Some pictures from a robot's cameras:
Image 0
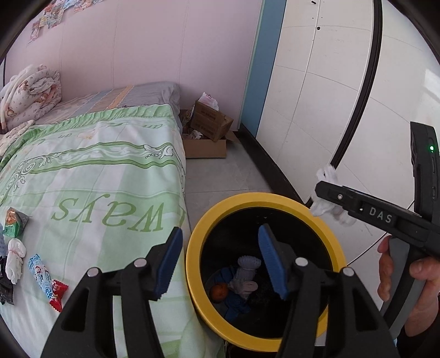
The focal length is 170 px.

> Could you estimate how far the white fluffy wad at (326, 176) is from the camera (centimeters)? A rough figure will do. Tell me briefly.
Roughly 17 cm from the viewpoint.
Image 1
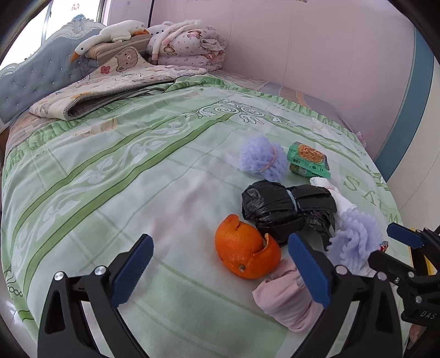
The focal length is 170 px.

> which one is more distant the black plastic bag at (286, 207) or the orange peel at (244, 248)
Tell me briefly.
The more distant is the black plastic bag.
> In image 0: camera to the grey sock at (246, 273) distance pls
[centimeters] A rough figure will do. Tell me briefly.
40 cm.
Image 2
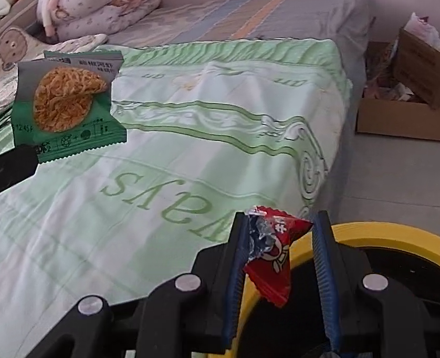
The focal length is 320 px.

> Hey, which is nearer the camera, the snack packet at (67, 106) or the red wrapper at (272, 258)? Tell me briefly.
The red wrapper, it seems.
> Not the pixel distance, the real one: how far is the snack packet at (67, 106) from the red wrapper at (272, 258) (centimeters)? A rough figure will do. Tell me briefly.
Just about 14 cm.
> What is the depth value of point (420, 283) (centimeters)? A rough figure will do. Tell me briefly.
The depth is 29 cm.
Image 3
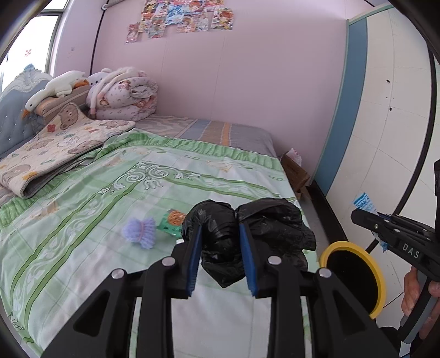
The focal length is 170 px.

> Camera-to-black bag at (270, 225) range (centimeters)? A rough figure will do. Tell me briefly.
Somewhere near 13 cm.
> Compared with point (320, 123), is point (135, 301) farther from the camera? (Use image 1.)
No.
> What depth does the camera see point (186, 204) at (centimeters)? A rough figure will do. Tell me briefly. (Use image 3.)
About 44 cm from the camera.
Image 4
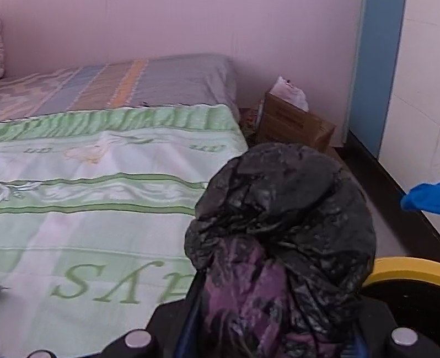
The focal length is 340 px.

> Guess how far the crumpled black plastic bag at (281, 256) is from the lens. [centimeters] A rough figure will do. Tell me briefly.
9 cm or so.
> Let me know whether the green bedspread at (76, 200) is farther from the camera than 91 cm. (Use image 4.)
No.
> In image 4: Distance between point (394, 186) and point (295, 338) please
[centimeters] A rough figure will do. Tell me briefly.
The distance is about 131 cm.
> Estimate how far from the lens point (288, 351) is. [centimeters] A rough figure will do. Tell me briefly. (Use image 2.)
The camera is 42 cm from point (288, 351).
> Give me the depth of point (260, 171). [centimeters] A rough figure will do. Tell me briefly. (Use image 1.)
The depth is 23 cm.
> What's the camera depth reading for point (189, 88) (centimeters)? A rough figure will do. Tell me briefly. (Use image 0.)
Looks like 129 cm.
